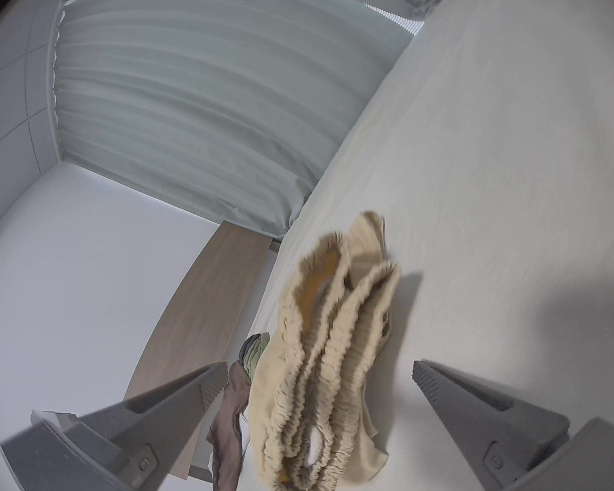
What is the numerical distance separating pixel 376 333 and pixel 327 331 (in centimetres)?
2.8

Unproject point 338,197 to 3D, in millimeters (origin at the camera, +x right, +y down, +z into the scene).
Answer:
(70, -110, 449)

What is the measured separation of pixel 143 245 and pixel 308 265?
1477mm

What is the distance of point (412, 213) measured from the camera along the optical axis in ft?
0.510

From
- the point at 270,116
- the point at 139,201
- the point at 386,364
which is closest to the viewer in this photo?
the point at 386,364

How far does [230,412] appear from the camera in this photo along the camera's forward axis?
1.119ft

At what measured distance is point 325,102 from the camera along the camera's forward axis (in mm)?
840

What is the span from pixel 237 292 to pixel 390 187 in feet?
3.576

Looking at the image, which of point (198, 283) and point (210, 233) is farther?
point (210, 233)

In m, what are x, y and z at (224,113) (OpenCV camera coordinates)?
(-0.444, -0.708, 0.934)

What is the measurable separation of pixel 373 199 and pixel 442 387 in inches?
8.99

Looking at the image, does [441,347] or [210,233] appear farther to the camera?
[210,233]

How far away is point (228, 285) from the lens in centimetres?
113.1

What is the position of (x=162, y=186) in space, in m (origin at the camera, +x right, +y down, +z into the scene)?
(-1.043, -0.447, 1.261)

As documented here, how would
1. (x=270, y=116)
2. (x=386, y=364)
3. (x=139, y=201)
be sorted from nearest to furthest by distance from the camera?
(x=386, y=364), (x=270, y=116), (x=139, y=201)

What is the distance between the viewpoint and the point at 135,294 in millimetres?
920

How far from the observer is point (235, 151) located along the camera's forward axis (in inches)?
42.41

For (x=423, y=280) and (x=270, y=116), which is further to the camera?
(x=270, y=116)

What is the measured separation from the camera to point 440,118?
0.164m

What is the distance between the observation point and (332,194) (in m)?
0.551

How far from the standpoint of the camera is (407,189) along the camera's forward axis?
17.9 centimetres

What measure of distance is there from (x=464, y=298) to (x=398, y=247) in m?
0.079

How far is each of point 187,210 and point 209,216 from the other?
185 millimetres
